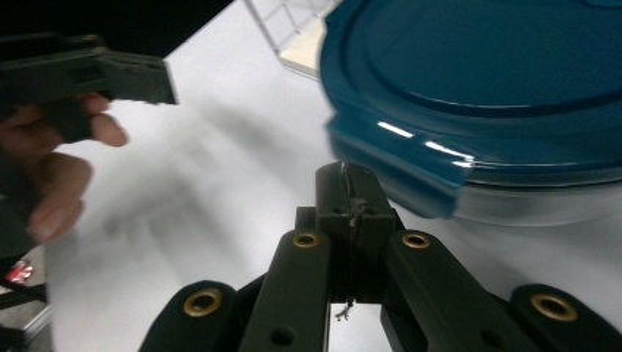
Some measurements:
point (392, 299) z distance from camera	7cm
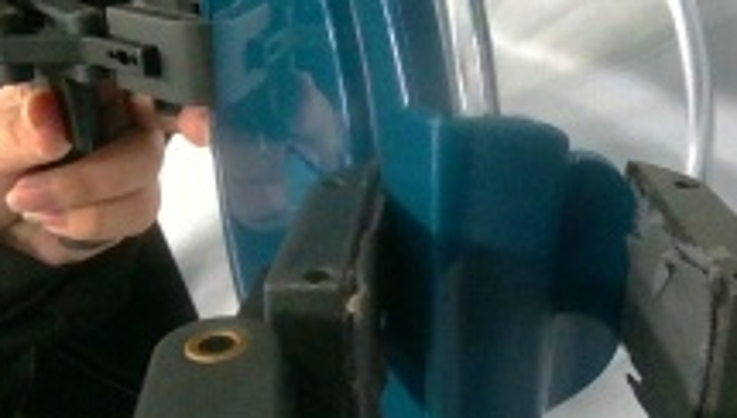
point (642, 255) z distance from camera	9cm
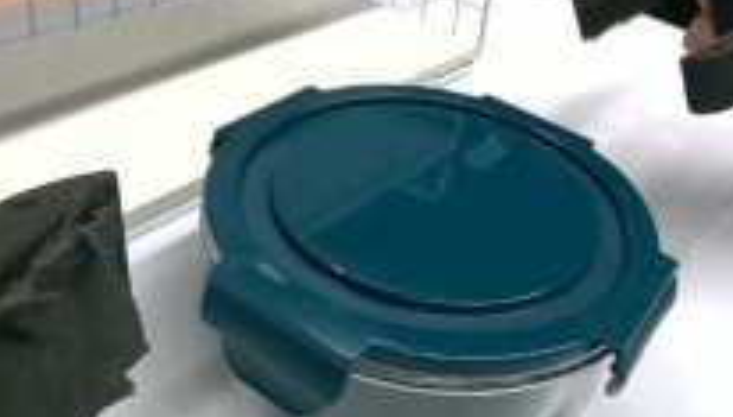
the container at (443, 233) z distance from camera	24cm
